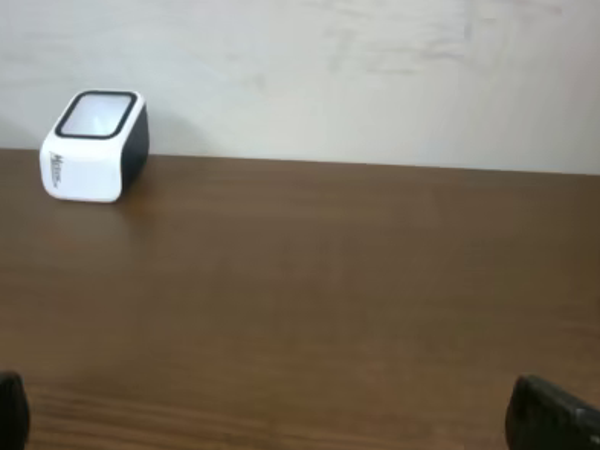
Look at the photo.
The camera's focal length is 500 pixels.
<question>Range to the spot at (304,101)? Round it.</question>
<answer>60 cm.</answer>
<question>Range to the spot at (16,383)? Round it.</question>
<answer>9 cm.</answer>
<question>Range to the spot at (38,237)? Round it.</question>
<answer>45 cm.</answer>
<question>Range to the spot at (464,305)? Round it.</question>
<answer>39 cm.</answer>
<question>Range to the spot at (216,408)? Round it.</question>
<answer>30 cm.</answer>
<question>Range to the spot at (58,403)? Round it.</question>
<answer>29 cm.</answer>
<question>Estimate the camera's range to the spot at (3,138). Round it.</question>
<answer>64 cm.</answer>
